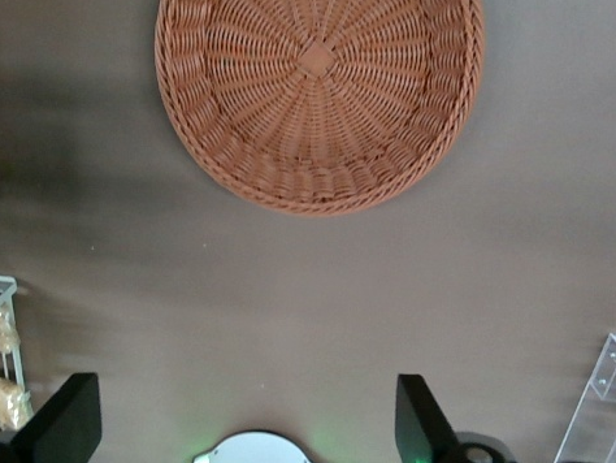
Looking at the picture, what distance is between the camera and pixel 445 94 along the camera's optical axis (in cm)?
47.4

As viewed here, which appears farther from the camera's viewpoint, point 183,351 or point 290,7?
point 183,351

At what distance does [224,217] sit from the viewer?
570 mm

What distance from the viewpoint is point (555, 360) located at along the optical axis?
640 mm

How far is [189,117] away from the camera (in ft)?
1.593

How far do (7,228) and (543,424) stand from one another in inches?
28.46

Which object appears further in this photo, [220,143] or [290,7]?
[220,143]

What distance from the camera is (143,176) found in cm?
55.1

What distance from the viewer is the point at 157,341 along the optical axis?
0.640m

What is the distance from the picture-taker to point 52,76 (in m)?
0.507

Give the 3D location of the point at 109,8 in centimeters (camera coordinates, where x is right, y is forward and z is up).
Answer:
(-19.5, 48.1, 21.9)

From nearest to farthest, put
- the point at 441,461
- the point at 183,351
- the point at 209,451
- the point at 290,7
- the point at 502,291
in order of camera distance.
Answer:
1. the point at 441,461
2. the point at 290,7
3. the point at 502,291
4. the point at 183,351
5. the point at 209,451

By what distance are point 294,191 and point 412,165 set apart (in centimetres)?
12.0

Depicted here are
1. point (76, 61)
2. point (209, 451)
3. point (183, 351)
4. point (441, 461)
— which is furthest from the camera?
point (209, 451)

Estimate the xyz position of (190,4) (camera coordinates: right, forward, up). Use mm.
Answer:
(-107, 450, 207)

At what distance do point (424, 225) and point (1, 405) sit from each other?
566mm

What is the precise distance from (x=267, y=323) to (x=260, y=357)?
52mm

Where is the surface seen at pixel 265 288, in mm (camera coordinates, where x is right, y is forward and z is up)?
(-51, 606, -68)

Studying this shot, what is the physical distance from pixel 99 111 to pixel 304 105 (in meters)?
0.218

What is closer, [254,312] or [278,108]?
[278,108]

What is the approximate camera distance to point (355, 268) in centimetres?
59.3

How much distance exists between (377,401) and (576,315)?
0.267 m

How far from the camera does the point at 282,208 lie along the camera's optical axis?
509 mm
